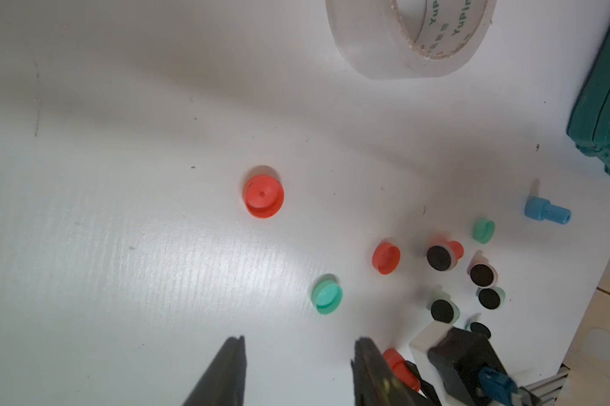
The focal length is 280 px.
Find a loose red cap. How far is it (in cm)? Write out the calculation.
Pixel: (263, 197)
Edge pixels: (255, 174), (272, 216)
Size in the image = √((272 - 255)² + (216 - 174)²) = 45 px
Actual size ≈ 2.8 cm
Depth = focal length · actual size / size in the image = 280 · 2.8 / 45 = 17.4 cm
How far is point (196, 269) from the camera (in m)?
0.180
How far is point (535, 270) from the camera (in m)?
0.409
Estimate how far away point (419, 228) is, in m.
0.268
